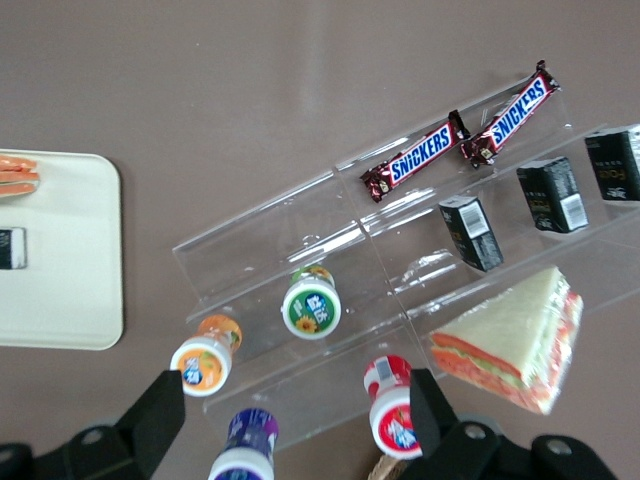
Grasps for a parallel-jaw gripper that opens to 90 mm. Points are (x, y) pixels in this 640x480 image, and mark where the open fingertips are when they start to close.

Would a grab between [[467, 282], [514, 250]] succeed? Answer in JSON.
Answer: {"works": false, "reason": "blocked"}

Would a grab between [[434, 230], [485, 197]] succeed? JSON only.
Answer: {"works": true}

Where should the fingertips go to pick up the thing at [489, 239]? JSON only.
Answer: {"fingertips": [[443, 246], [495, 222]]}

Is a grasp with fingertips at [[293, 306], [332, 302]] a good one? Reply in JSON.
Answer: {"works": false, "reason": "too_narrow"}

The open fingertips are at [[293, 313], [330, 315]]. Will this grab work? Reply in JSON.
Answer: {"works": false, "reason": "too_narrow"}

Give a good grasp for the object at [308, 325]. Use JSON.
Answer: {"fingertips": [[274, 298], [349, 305]]}

